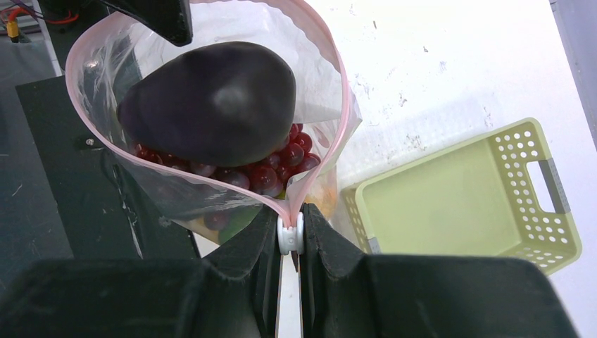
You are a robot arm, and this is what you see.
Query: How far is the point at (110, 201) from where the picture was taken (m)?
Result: 0.371 m.
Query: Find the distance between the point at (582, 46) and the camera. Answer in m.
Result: 0.558 m.
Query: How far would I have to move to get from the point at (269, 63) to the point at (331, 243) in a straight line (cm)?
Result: 10.9 cm.
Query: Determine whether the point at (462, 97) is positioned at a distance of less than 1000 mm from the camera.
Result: Yes.
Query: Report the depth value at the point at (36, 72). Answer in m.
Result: 0.365 m.
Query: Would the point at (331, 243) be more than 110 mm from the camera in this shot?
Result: No.
